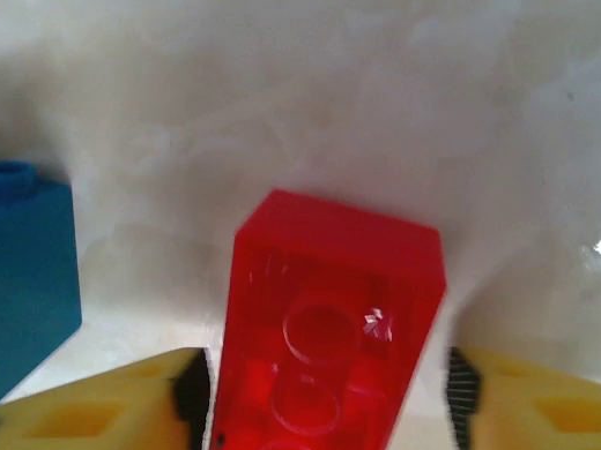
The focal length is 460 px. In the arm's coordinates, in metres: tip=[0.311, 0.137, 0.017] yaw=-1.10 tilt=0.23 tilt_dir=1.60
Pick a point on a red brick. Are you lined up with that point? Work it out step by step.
Red brick: pixel (327, 321)
Going straight down, the gripper lands at: (330, 370)
Error right in the picture ≈ 0.003 m
Error up in the picture ≈ 0.023 m
Picture right, in the arm's axes = (cos(yaw), sin(yaw)) = (cos(-1.10), sin(-1.10)) = (0.454, -0.891)
Picture up, in the arm's axes = (-sin(yaw), cos(yaw)) = (0.891, 0.454)
Move = error right × picture right + error up × picture up = 0.003 × (0.454, -0.891) + 0.023 × (0.891, 0.454) = (0.022, 0.008) m
Target = tip + move = (0.311, 0.137) + (0.022, 0.008) = (0.333, 0.145) m
Distance to move = √(0.022² + 0.008²) = 0.023 m
Lined up (within 0.02 m)? 0.023 ≥ 0.02, so no
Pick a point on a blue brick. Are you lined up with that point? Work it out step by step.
Blue brick: pixel (8, 263)
Going straight down, the gripper lands at: (330, 370)
Error right in the picture ≈ -0.058 m
Error up in the picture ≈ 0.026 m
Picture right, in the arm's axes = (cos(yaw), sin(yaw)) = (cos(-1.10), sin(-1.10)) = (0.454, -0.891)
Picture up, in the arm's axes = (-sin(yaw), cos(yaw)) = (0.891, 0.454)
Move = error right × picture right + error up × picture up = -0.058 × (0.454, -0.891) + 0.026 × (0.891, 0.454) = (-0.003, 0.063) m
Target = tip + move = (0.311, 0.137) + (-0.003, 0.063) = (0.308, 0.200) m
Distance to move = √((-0.003)² + 0.063²) = 0.063 m
Lined up (within 0.02 m)? 0.063 ≥ 0.02, so no
